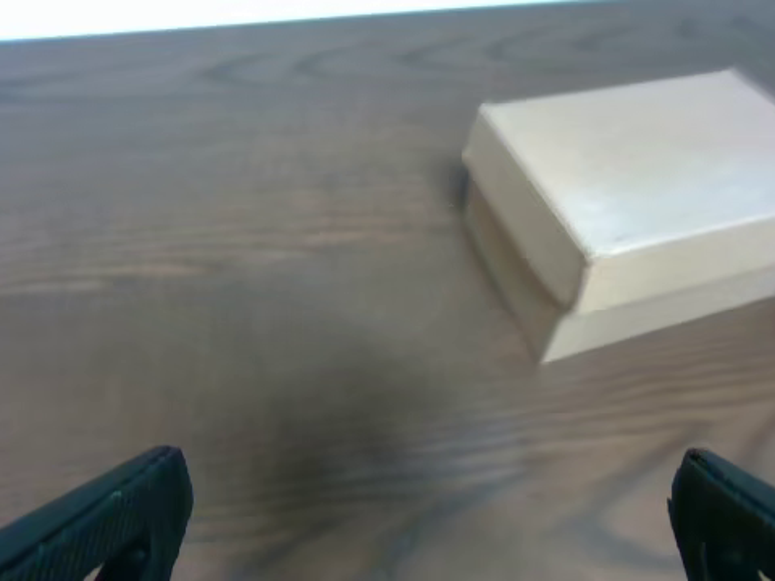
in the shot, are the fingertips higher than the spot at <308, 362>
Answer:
No.
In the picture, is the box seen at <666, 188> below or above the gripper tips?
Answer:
In the picture, the box seen at <666, 188> is above the gripper tips.
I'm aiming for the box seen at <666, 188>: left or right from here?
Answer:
Right, no doubt.
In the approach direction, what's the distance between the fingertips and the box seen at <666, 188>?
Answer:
It's 20.3 cm.
